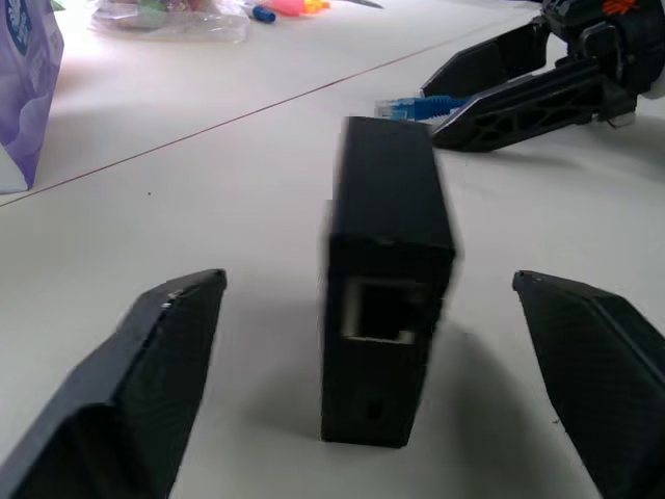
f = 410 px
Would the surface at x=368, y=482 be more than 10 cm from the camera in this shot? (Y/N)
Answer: N
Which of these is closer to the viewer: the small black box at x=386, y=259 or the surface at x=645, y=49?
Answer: the small black box at x=386, y=259
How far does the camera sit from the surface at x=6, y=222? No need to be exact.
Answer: 15 cm
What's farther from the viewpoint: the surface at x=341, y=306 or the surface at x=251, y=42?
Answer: the surface at x=251, y=42
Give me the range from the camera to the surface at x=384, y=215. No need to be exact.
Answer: 7 cm
